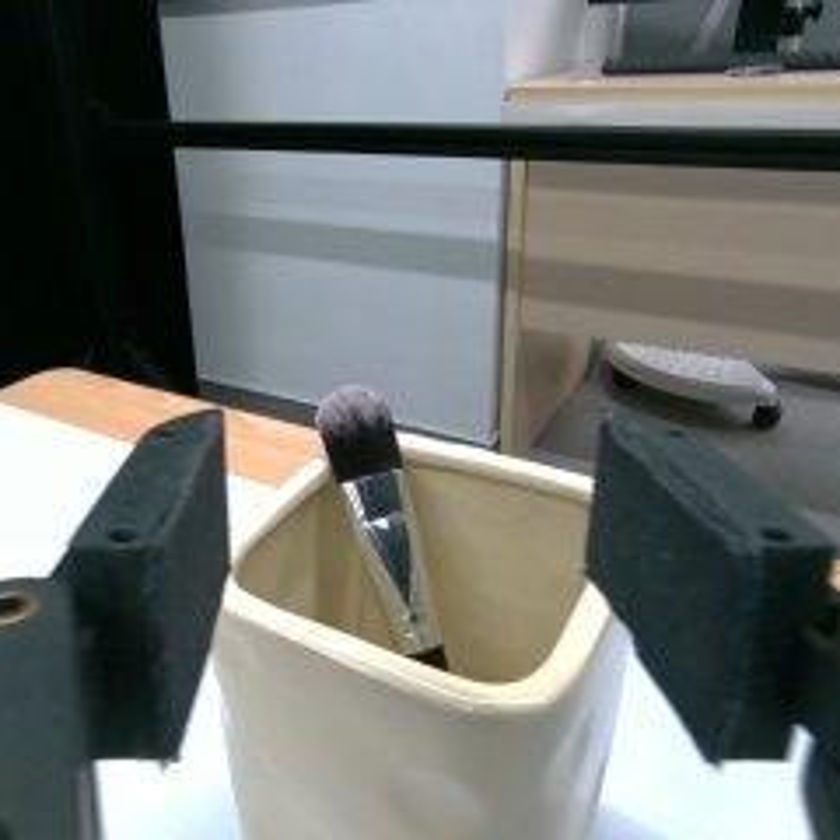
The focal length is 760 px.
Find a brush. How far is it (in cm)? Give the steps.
Position in the image: (355, 418)
Edge pixels: (358, 540), (415, 521)
Size in pixels = √((415 - 358)² + (540 - 521)²) = 60 px
Actual size ≈ 1.5 cm
Depth = focal length × actual size / size in pixels = 760 × 1.5 / 60 = 19.0 cm
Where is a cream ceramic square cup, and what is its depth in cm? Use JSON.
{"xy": [386, 747], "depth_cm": 13.7}
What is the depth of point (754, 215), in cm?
113.1
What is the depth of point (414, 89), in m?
1.26
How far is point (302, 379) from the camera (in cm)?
168.3
